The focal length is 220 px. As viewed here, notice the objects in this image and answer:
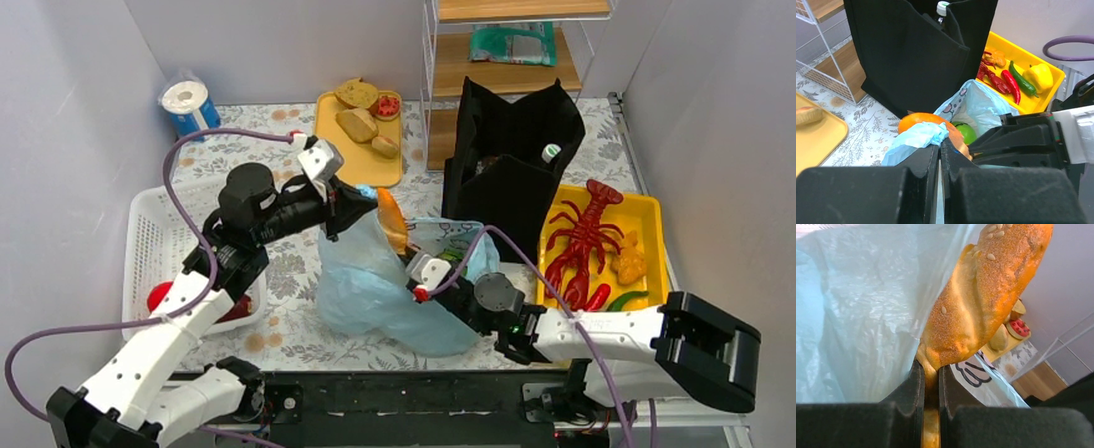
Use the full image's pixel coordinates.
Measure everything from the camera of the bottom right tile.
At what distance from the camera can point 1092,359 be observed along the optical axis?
0.57 metres

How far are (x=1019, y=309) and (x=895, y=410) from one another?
614 mm

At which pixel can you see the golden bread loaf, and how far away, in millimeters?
[989, 293], 115 millimeters

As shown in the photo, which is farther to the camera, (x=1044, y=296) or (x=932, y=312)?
(x=1044, y=296)

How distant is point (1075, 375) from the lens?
0.60 meters

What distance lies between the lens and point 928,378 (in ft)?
0.38

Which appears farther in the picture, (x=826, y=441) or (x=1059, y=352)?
(x=1059, y=352)

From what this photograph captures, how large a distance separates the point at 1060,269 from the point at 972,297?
571 millimetres

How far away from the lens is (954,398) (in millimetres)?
83

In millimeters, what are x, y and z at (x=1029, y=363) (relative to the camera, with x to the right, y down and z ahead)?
(219, 72, 565)

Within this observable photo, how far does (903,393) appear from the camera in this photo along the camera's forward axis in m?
0.09

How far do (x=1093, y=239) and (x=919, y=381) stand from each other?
620mm

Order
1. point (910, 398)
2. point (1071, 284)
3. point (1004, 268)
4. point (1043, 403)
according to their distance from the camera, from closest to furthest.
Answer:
point (910, 398) → point (1004, 268) → point (1043, 403) → point (1071, 284)

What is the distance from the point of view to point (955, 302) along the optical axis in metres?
0.12

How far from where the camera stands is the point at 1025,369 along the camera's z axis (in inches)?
20.96

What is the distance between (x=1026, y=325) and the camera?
671 millimetres

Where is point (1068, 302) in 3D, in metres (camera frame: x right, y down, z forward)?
(0.332, -0.091, 0.590)

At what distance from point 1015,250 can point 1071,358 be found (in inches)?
23.28
